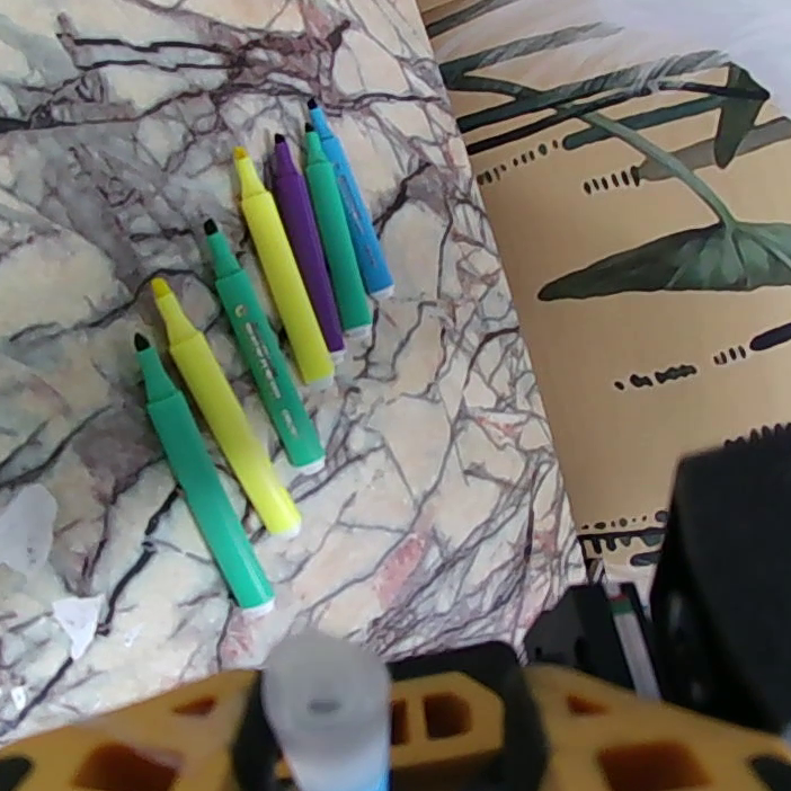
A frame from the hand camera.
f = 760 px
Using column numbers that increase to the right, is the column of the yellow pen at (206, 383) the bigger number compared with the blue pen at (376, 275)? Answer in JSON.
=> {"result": "no"}
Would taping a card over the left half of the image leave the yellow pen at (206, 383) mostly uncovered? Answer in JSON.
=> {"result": "no"}
